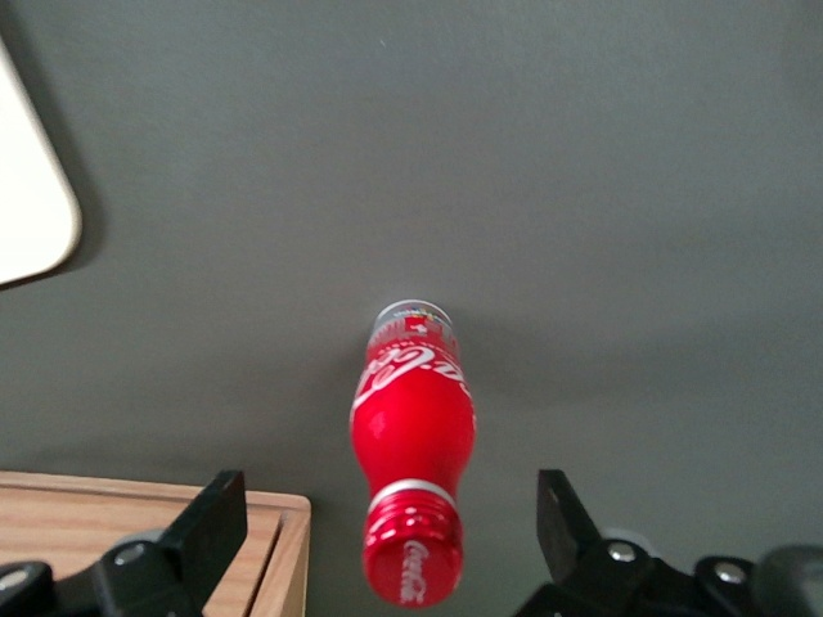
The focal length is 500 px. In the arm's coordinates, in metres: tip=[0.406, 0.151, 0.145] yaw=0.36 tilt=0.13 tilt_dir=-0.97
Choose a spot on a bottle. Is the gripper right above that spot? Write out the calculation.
Bottle: pixel (412, 450)
Going straight down, the gripper lands at: (386, 479)
Error right in the picture ~ 0.009 m
Error up in the picture ~ 0.006 m
Picture right, in the arm's axes = (cos(yaw), sin(yaw)) = (cos(0.36), sin(0.36)) = (0.936, 0.352)
Picture up, in the arm's axes = (-sin(yaw), cos(yaw)) = (-0.352, 0.936)
Move = error right * picture right + error up * picture up = 0.009 * (0.936, 0.352) + 0.006 * (-0.352, 0.936) = (0.006, 0.009) m
Goal = tip + move = (0.406, 0.151) + (0.006, 0.009) = (0.412, 0.160) m
Distance to move = sqrt(0.006**2 + 0.009**2) = 0.011 m
Lined up (within 0.02 m)? 0.011 < 0.02, so yes
